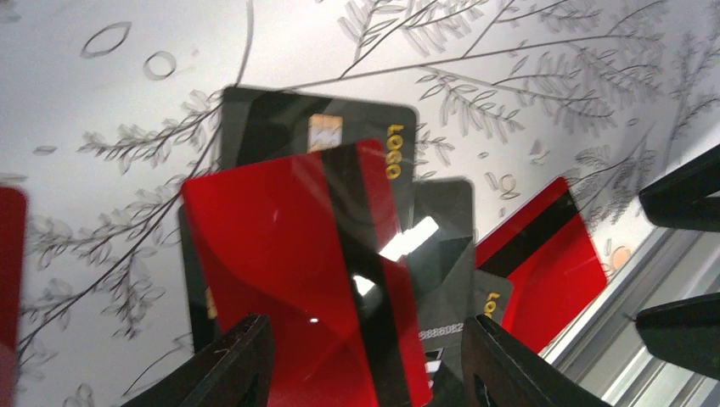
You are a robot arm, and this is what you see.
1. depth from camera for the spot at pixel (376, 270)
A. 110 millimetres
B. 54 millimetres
A
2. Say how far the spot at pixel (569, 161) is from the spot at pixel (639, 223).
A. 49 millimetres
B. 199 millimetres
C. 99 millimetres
A
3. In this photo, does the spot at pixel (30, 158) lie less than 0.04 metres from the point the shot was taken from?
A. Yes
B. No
B
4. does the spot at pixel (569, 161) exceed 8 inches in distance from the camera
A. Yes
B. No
B
